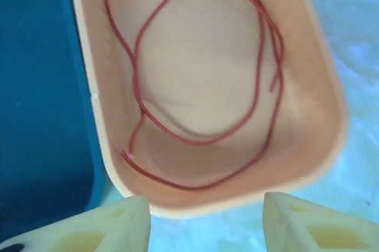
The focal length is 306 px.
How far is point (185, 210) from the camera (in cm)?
18.8
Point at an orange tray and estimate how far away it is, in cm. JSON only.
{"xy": [324, 98], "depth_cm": 21.8}
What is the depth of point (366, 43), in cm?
27.7
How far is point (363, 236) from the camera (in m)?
0.07
